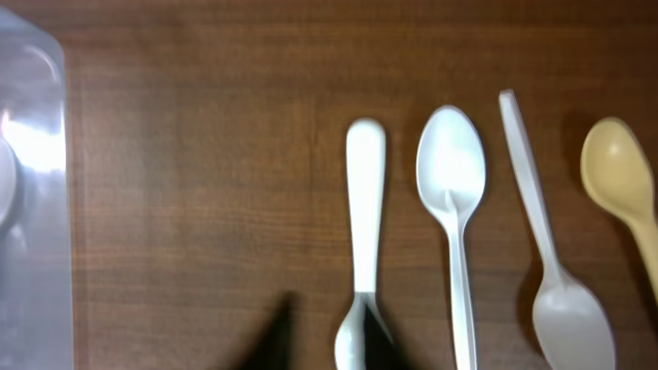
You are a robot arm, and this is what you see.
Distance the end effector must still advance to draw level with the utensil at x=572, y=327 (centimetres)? Something like 5.7 centimetres.
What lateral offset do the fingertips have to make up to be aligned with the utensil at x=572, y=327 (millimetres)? Looks like 131 millimetres to the right.
